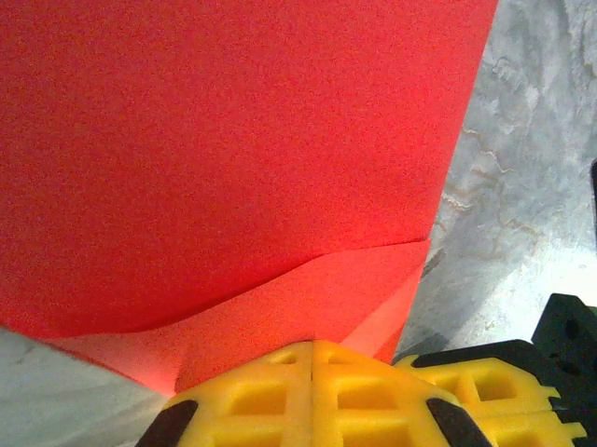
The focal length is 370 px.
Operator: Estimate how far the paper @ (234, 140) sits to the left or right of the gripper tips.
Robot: 13 mm left
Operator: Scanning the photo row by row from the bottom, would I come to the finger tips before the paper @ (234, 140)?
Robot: yes
